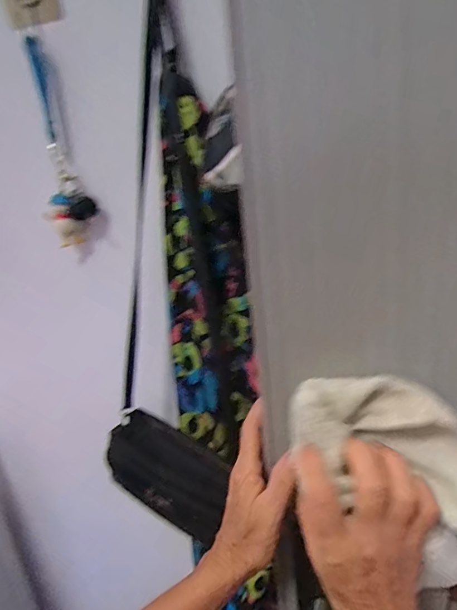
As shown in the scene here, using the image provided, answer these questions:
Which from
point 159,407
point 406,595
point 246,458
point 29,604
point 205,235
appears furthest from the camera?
point 29,604

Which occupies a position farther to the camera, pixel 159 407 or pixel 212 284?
pixel 159 407

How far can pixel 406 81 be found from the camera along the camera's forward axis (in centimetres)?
23.8

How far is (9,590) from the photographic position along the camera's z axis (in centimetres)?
61.8

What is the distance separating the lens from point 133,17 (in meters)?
0.491

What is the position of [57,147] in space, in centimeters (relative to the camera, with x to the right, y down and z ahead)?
(-19.6, -18.0, 45.0)

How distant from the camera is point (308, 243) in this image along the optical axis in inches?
11.20

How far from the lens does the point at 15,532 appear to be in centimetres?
65.1

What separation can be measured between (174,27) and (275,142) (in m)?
0.228

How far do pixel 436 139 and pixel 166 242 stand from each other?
0.274m

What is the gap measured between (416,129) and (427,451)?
0.750ft

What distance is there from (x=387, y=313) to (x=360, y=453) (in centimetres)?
10.2

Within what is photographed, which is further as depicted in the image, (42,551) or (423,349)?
(42,551)

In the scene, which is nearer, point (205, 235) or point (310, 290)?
point (310, 290)

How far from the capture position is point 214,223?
1.330 feet

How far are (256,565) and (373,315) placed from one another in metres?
0.210

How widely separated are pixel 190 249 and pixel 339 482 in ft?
0.840

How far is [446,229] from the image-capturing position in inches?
10.31

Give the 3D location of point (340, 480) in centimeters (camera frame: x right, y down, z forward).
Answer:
(7.8, 12.3, 27.5)

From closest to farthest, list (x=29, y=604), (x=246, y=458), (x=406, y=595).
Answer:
(x=406, y=595) → (x=246, y=458) → (x=29, y=604)

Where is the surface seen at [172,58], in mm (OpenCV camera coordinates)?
(-57, -249, 397)

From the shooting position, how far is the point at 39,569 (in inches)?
26.03

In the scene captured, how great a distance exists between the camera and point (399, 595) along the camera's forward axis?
0.870 ft
